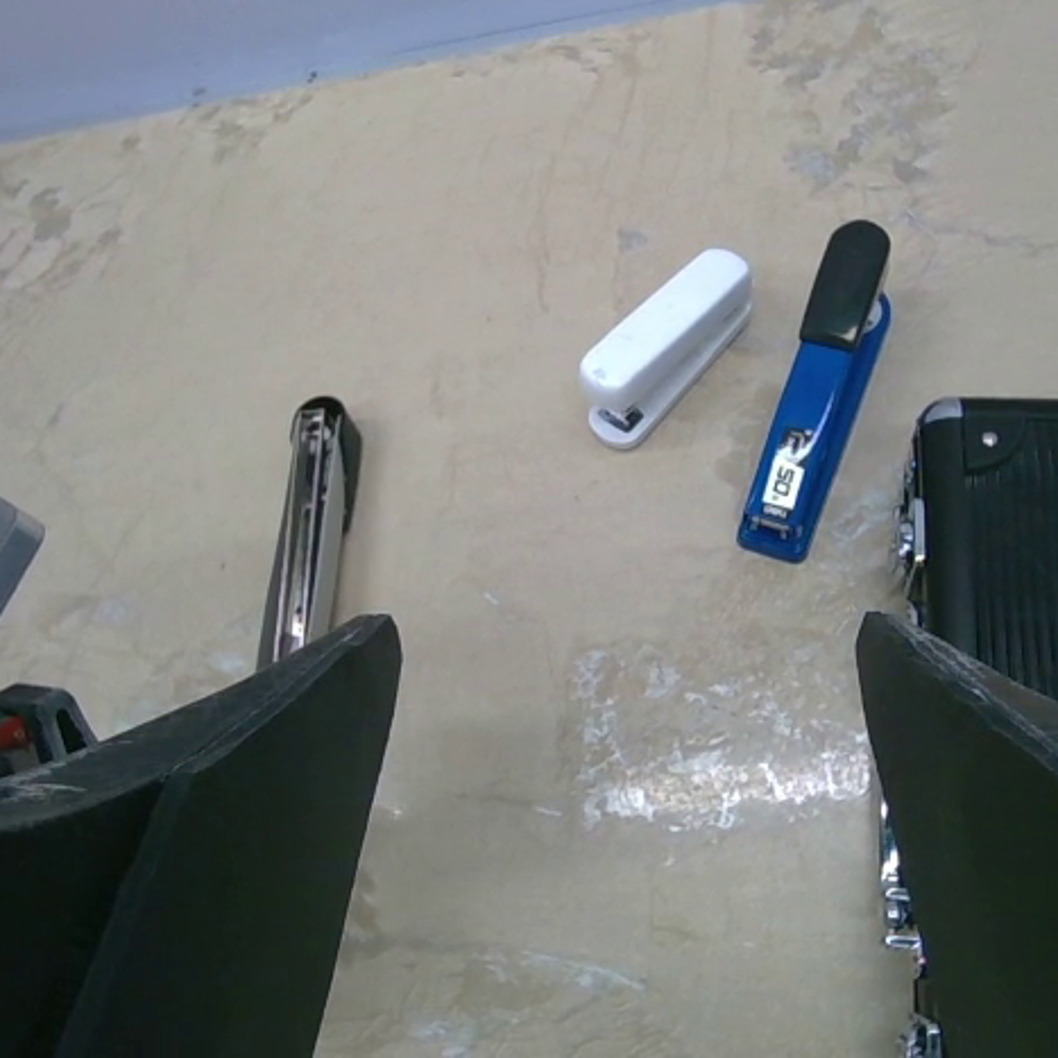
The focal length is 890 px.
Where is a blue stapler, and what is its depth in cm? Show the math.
Location: (848, 311)
Opposite edges: (773, 555), (876, 224)
Apparent span = √((876 - 773)² + (555 - 224)²) = 347 px
Physical span ≈ 15.3 cm
Depth = focal length · physical span / apparent span = 890 · 15.3 / 347 = 39.2 cm
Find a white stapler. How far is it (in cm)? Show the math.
Location: (651, 356)
Opposite edges: (589, 422), (746, 265)
Apparent span = √((746 - 589)² + (422 - 265)²) = 222 px
Physical span ≈ 10.5 cm
Depth = focal length · physical span / apparent span = 890 · 10.5 / 222 = 42.1 cm
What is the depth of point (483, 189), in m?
0.52
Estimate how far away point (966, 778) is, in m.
0.10
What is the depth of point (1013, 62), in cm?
50.4
